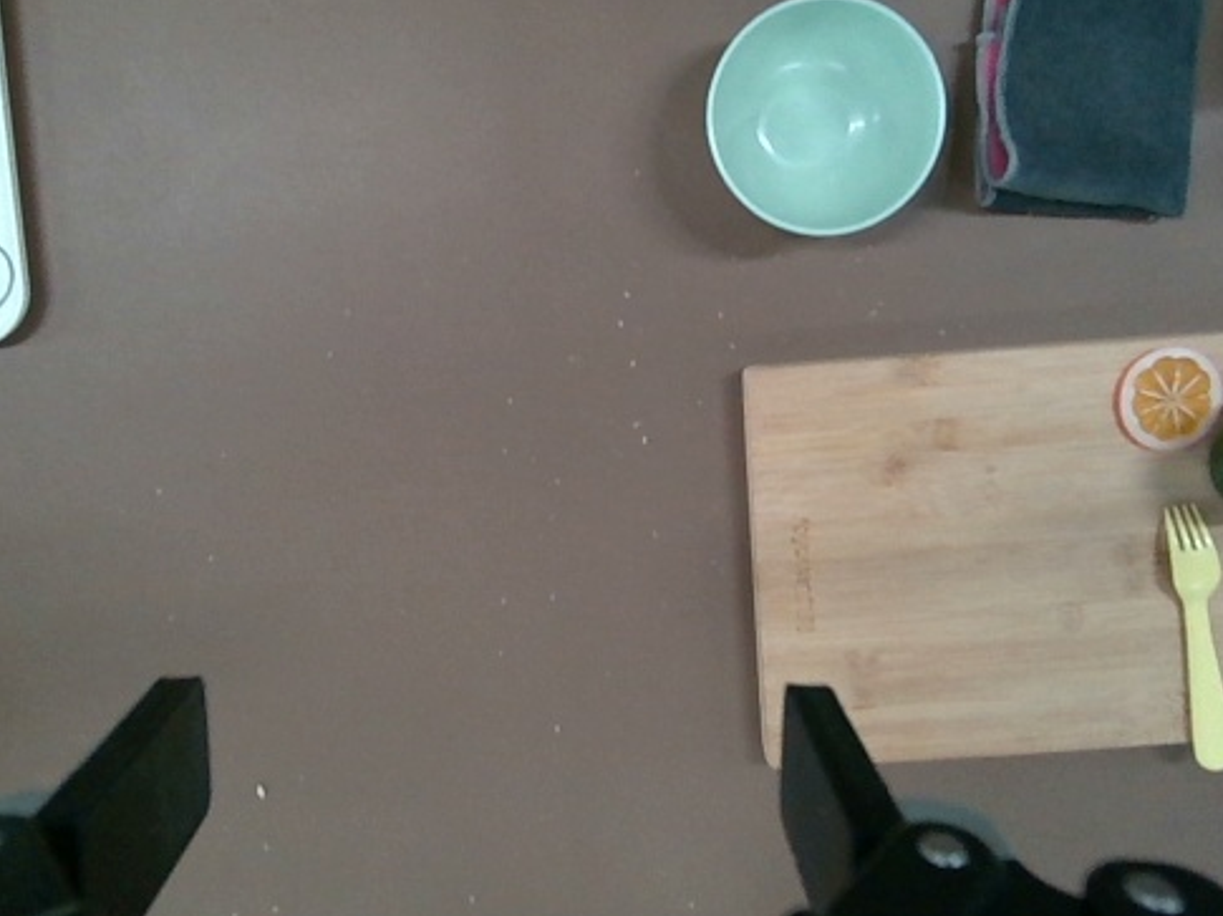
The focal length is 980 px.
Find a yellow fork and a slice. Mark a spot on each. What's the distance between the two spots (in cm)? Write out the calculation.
Yellow fork: pixel (1194, 556), depth ~ 54.0 cm
Slice: pixel (1171, 392), depth ~ 53.5 cm
Offset in the image plane ~ 9.3 cm
Depth offset = 54.0 - 53.5 = 0.5 cm
Straight-line distance = sqrt(offset in the image plane**2 + depth offset**2) = sqrt(9.3**2 + 0.5**2) = 9.3 cm
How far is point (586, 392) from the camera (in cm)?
56.5
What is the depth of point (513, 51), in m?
0.544
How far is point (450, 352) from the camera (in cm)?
56.5
